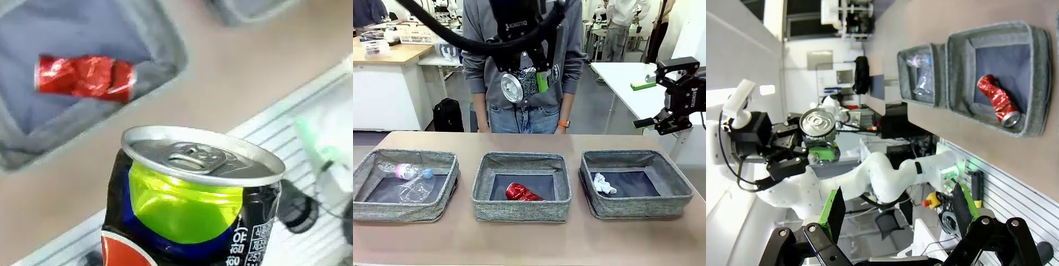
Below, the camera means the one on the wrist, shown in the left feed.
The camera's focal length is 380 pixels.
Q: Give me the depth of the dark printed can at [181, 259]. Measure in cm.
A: It's 11.1 centimetres away.
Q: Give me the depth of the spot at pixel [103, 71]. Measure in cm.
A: It's 46.6 centimetres away.
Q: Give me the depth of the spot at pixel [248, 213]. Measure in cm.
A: It's 11.0 centimetres away.
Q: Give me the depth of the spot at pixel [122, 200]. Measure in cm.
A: It's 11.6 centimetres away.
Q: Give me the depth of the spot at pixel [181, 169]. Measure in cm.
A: It's 11.3 centimetres away.
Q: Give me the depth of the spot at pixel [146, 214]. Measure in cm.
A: It's 11.2 centimetres away.
